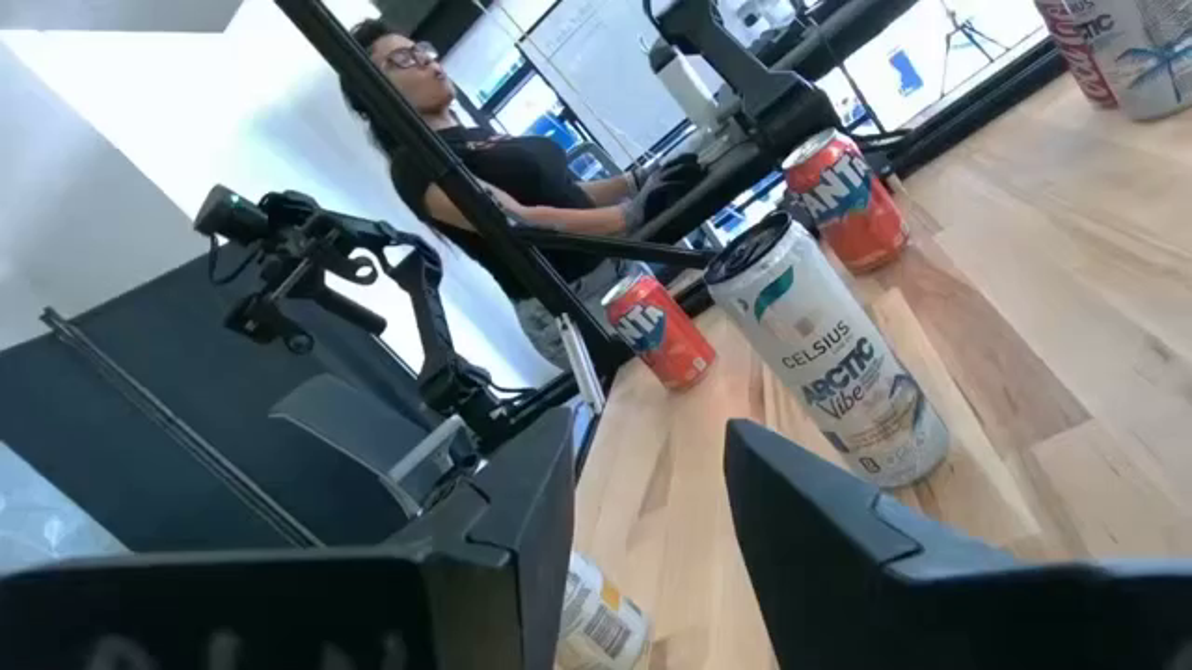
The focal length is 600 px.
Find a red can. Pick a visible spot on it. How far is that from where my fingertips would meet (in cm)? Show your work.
Where the fingertips would meet: pixel (666, 437), depth ≈ 10.9 cm
Red can: pixel (660, 334), depth ≈ 60.7 cm
Forward = object depth - fingertip depth = 60.7 - 10.9 = 49.8 cm
Right of the fingertips ≈ 4.2 cm
Down from the fingertips ≈ -1.9 cm
Total distance = √(forward² + right² + down²) = √(49.8² + 4.2² + (-1.9)²) = 50.0 cm
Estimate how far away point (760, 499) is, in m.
0.088
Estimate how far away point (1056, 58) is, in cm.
58.1
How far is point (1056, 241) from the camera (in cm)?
38.7
